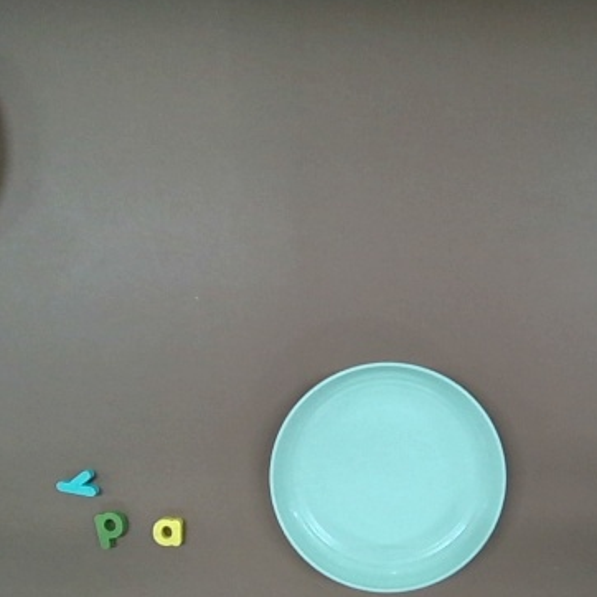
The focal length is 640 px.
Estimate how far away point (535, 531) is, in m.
0.566
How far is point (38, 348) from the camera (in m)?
0.552
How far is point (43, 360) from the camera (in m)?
0.554
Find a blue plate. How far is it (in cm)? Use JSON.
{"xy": [388, 472], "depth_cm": 55.7}
